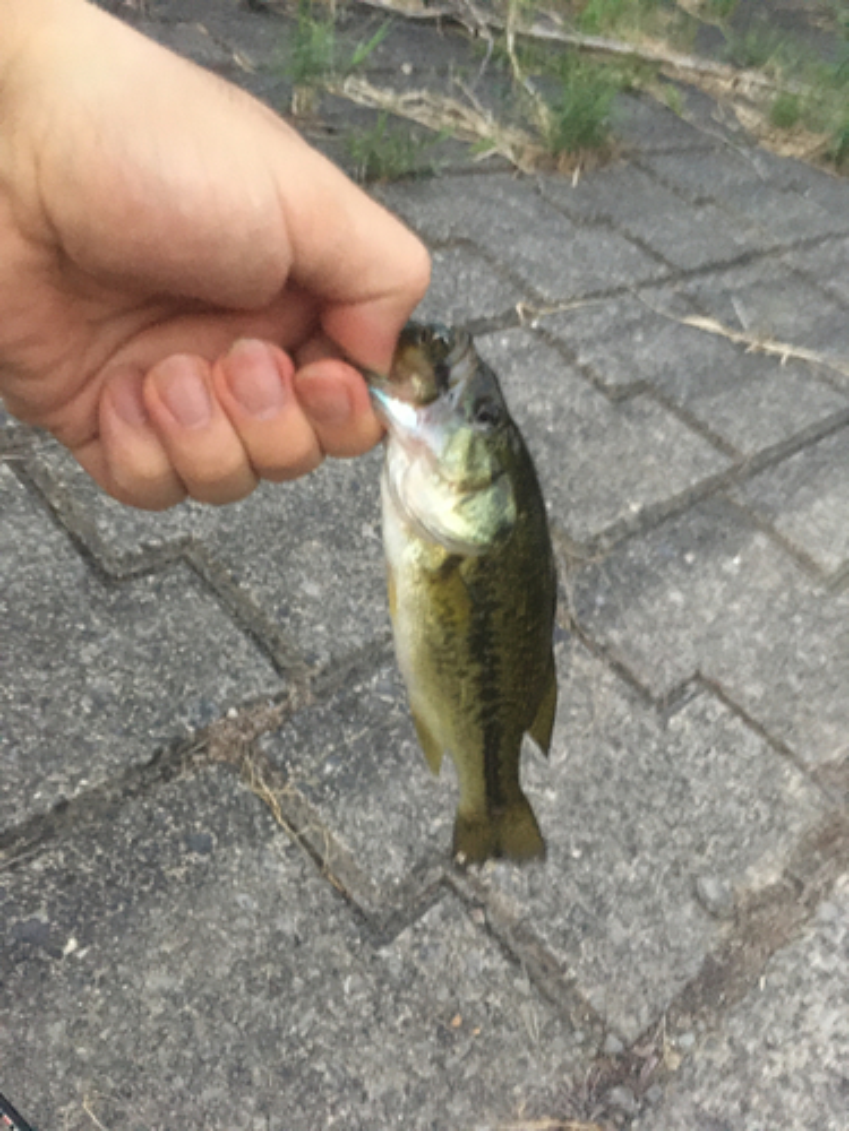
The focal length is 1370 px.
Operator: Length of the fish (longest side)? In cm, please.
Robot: 14.5 cm
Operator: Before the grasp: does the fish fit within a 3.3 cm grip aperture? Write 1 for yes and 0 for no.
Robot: 0
